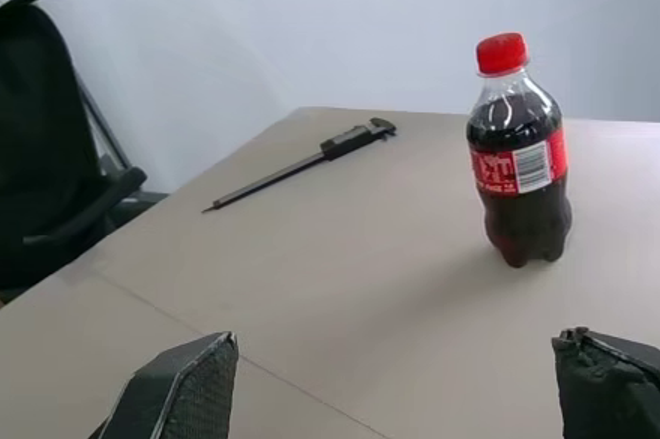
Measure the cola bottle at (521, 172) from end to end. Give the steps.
Actual span ≈ 14.3 cm
Endpoints: (499, 34), (535, 257)
Span in pixels = √((535 − 499)² + (257 − 34)²) = 226 px
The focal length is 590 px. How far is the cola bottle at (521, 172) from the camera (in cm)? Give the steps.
Depth = focal length × actual span ÷ span in pixels = 590 × 14.3 ÷ 226 = 37.3 cm
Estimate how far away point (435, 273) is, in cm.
44.4
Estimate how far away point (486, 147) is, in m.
0.37
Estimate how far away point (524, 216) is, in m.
0.38
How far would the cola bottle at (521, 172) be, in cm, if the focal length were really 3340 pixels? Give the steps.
Depth = focal length × actual span ÷ span in pixels = 3340 × 14.3 ÷ 226 = 211.3 cm
